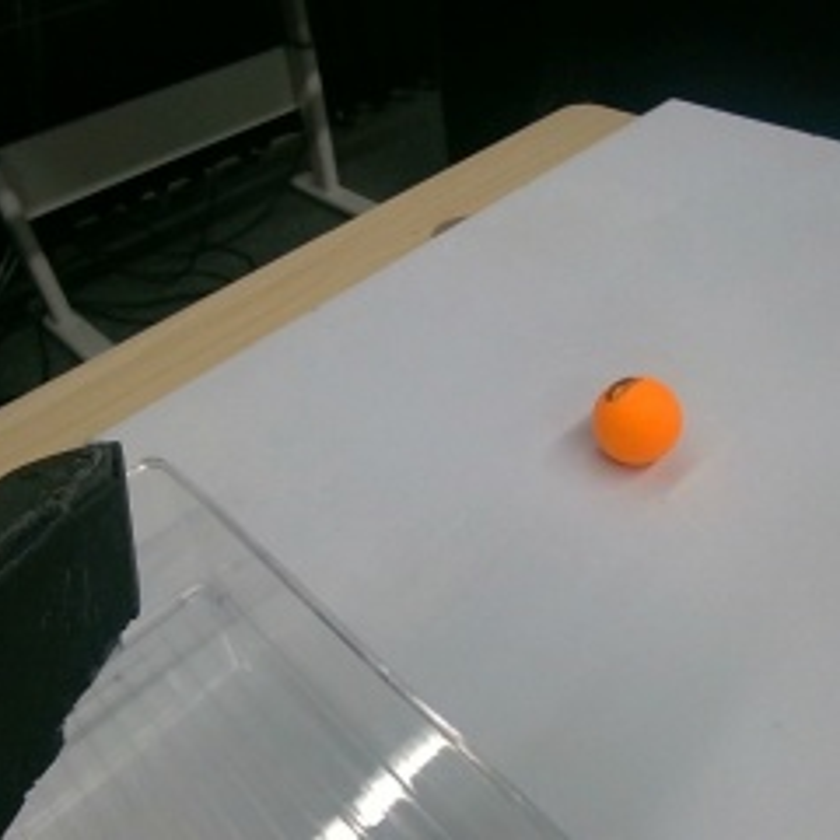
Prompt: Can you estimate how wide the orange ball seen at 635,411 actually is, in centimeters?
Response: 4.1 centimeters

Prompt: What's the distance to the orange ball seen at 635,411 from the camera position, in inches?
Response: 13.4 inches

